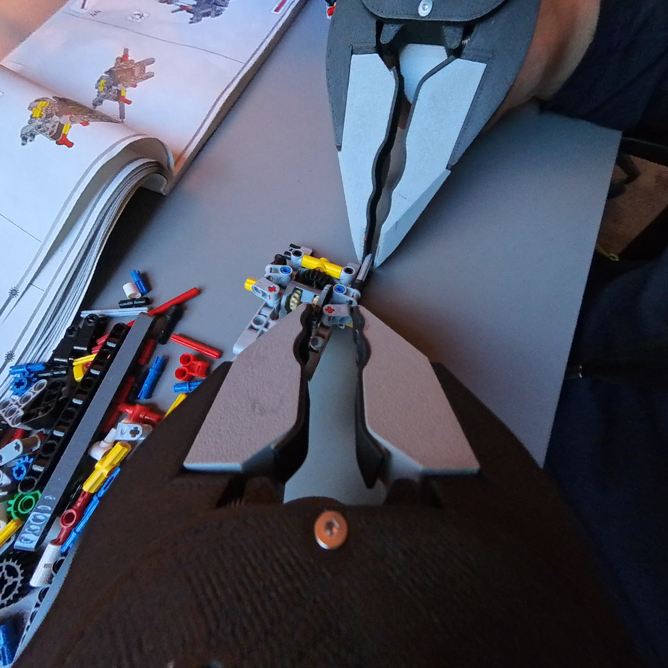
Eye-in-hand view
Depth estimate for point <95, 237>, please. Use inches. 6.6 inches
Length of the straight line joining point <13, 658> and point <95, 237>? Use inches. 8.0 inches
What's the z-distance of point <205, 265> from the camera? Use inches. 7.3 inches
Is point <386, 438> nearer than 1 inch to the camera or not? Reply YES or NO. NO
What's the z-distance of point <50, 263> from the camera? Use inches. 6.5 inches
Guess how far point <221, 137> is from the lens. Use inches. 8.6 inches
